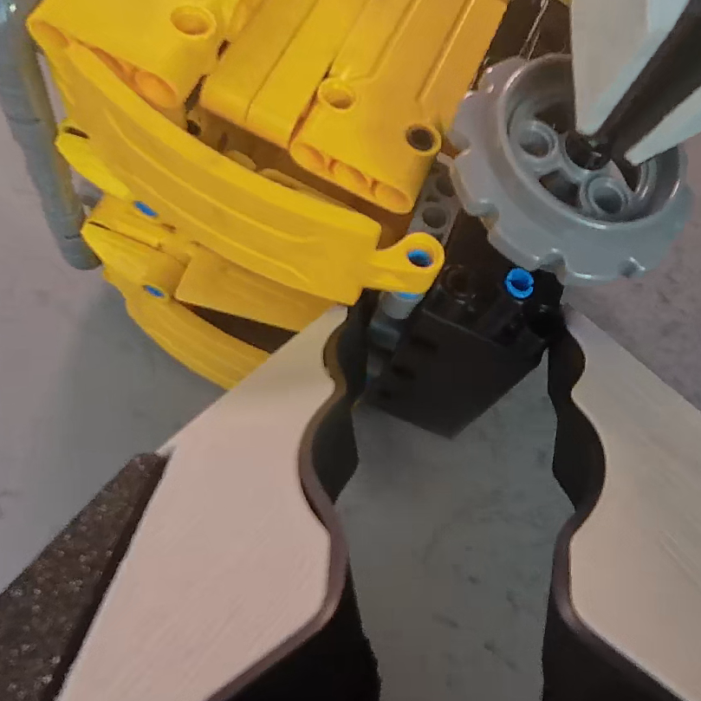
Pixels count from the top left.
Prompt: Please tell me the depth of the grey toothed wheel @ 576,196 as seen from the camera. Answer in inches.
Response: about 4.0 inches

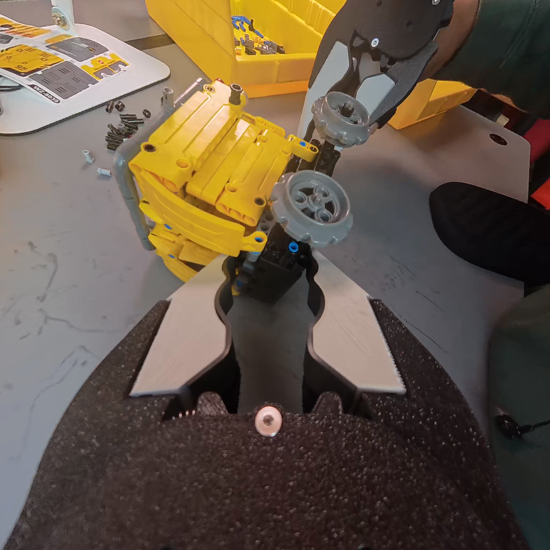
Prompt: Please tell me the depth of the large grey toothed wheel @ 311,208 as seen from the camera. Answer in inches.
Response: about 4.0 inches

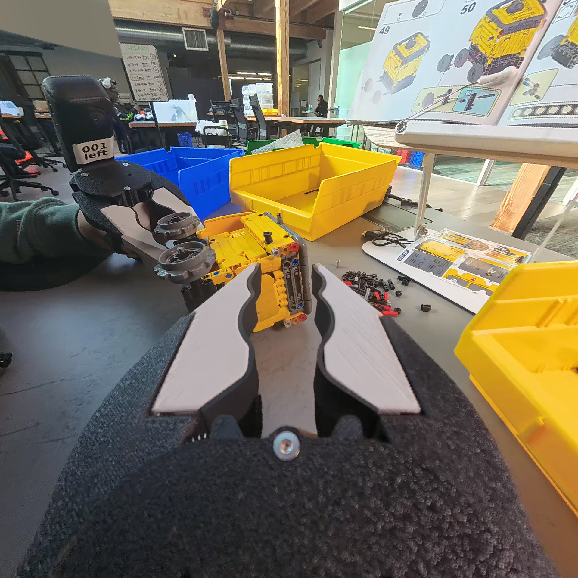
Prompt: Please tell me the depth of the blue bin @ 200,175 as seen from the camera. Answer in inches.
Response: about 17.9 inches

